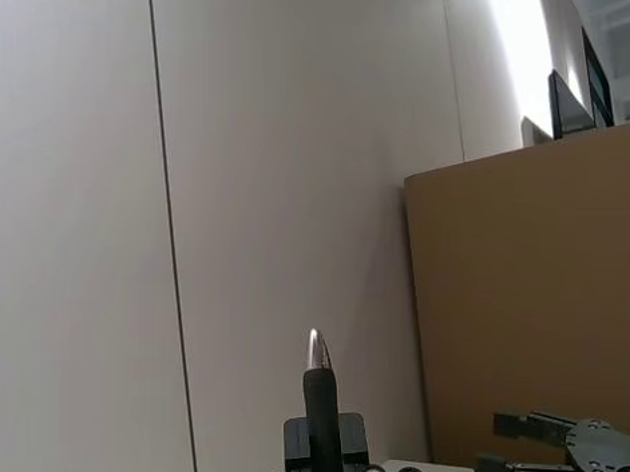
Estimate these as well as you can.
[request] Is the spot at pixel [35, 103] at a shallower depth than the spot at pixel [589, 245]?
A) Yes
B) No
[reply] A)
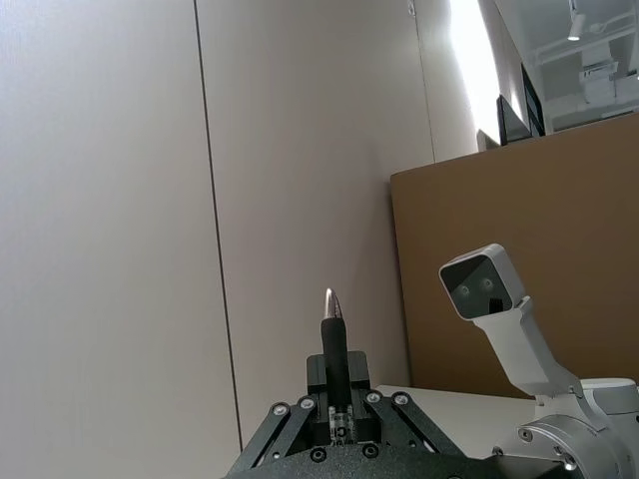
[request] Is the spot at pixel [589, 42] at a shallower depth than the spot at pixel [606, 305]?
A) No
B) Yes
[reply] A)
